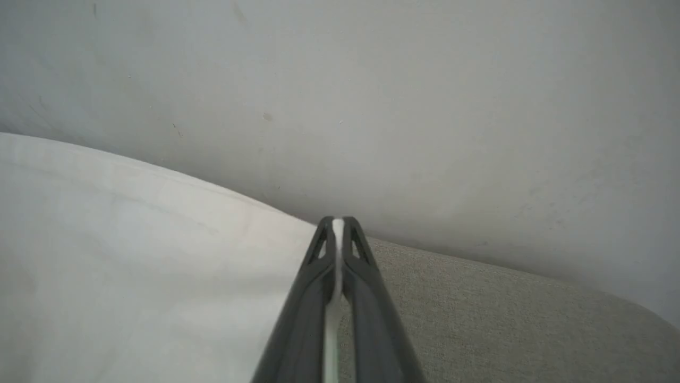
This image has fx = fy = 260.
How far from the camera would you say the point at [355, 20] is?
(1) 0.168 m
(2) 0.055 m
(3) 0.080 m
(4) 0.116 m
(1)
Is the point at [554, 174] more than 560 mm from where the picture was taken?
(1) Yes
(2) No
(2)
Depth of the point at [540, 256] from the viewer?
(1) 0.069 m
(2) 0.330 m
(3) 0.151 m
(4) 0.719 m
(2)
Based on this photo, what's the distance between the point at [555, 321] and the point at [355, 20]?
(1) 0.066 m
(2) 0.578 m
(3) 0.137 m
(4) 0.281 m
(4)
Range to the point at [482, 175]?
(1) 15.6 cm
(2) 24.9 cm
(2)
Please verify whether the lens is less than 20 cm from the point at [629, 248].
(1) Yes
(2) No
(2)
